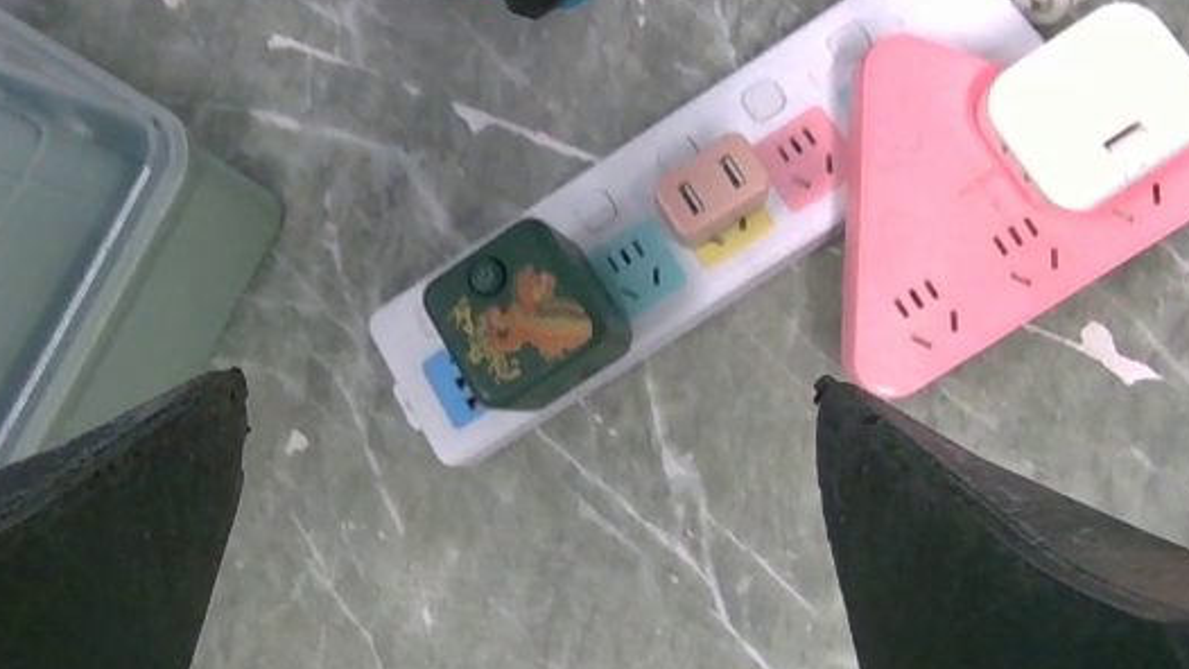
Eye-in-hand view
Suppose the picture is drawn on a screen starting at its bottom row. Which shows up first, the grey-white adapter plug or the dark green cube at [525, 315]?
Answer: The dark green cube
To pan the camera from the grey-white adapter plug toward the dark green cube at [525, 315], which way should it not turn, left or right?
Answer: Right
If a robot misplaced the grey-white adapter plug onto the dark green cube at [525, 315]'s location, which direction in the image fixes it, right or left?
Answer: Right
